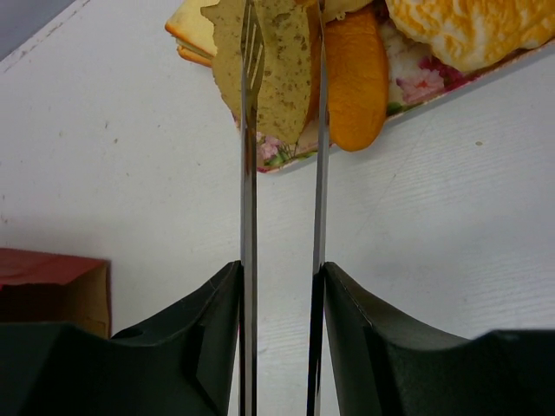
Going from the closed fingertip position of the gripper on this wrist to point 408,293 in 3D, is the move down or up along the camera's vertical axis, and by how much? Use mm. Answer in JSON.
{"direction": "down", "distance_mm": 48}

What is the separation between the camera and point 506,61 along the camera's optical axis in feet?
0.799

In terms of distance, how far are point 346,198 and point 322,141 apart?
5.5 cm

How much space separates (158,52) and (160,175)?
0.466 feet

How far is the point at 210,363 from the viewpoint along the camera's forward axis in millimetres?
83

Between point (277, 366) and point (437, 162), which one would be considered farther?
point (277, 366)

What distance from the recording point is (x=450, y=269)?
0.881 ft

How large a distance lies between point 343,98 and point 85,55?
0.377 meters

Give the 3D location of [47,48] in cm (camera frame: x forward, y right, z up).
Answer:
(47.3, -33.3, 23.2)

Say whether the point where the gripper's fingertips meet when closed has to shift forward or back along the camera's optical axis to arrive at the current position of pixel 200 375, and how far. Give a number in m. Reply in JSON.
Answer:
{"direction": "back", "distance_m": 0.076}

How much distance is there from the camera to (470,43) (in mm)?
221

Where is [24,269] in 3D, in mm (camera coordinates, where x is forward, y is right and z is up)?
(412, -318, -68)

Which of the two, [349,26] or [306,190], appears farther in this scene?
[306,190]

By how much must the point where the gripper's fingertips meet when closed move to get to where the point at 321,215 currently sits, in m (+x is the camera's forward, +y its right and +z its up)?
(0.158, 0.034, 0.016)

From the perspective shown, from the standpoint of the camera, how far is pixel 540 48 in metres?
0.241

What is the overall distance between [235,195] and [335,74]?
0.154 metres

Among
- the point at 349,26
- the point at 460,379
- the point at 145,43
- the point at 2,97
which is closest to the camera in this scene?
the point at 460,379

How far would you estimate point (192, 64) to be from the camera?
36.9 cm

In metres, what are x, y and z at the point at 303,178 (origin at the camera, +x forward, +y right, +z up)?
(0.318, 0.018, 0.033)

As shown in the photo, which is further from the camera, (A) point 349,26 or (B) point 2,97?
(B) point 2,97

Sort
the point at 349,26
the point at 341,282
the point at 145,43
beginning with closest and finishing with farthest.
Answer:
the point at 341,282 → the point at 349,26 → the point at 145,43

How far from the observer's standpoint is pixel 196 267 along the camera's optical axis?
0.370m

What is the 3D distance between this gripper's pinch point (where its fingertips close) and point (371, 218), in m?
0.164

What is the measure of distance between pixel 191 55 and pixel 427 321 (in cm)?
32.2

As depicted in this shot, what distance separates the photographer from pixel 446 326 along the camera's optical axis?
27.0 centimetres

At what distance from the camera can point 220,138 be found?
0.356 meters

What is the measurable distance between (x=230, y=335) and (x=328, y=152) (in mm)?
218
